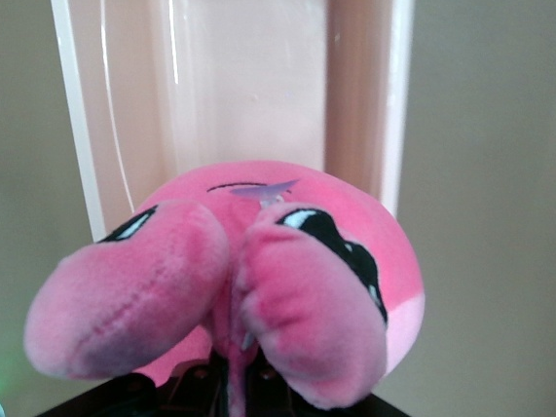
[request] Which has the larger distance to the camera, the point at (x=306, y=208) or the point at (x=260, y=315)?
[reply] The point at (x=306, y=208).
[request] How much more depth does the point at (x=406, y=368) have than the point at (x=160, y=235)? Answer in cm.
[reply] Approx. 38.5 centimeters.
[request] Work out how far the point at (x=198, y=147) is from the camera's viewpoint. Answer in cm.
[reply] Approx. 40.9 centimeters.
